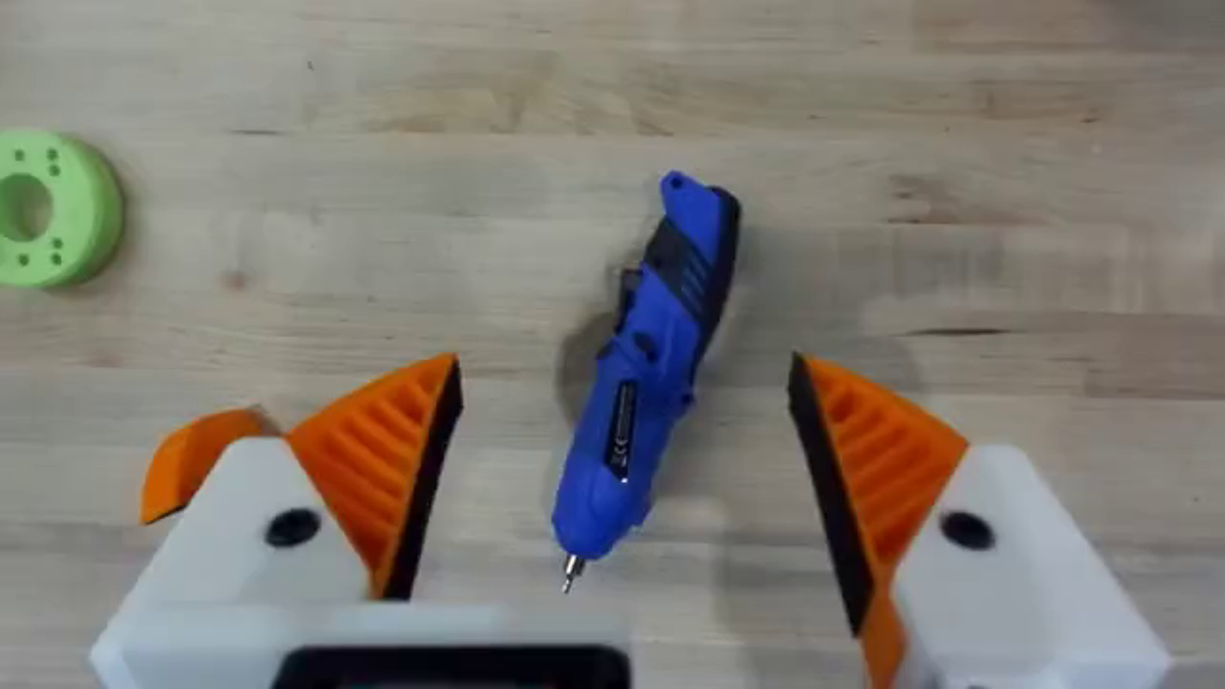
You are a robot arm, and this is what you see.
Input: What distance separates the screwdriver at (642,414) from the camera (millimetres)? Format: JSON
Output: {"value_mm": 354}
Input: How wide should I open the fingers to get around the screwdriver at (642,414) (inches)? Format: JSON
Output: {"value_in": 2.0}
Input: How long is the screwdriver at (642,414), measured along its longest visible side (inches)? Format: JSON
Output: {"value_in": 8.6}
